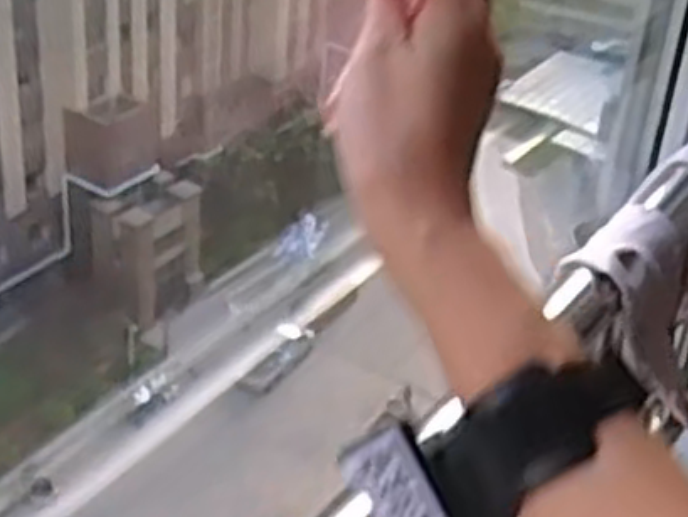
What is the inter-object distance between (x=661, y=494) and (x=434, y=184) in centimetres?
12.7

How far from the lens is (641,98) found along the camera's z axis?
91.5 cm

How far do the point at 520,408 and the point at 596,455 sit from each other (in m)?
0.029

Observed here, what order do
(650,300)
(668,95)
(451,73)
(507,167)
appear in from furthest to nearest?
1. (668,95)
2. (507,167)
3. (650,300)
4. (451,73)

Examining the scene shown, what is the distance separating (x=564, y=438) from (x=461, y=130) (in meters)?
0.119

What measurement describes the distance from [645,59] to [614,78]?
0.095 ft

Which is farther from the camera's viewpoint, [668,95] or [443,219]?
[668,95]

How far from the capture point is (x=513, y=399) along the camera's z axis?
15.68 inches

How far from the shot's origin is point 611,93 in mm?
922

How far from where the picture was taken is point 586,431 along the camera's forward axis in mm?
387

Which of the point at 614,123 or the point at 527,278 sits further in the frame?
the point at 614,123

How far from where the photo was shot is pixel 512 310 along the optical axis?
1.312ft

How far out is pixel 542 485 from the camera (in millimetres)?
392

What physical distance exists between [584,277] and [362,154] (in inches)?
11.72

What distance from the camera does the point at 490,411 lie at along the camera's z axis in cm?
40.5

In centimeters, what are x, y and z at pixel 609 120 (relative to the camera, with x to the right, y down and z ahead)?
(20.9, -10.8, 93.1)

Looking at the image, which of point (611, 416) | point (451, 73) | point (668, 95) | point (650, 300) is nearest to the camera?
point (611, 416)

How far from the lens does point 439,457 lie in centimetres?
41.8

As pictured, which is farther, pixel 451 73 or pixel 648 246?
pixel 648 246

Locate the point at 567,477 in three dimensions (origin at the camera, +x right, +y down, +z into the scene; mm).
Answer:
(72, 70, 388)

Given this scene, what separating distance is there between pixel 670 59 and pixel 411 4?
1.652 feet

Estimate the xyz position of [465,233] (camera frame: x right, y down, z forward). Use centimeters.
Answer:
(4.1, -0.9, 40.8)

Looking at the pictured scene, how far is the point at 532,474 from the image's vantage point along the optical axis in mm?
393
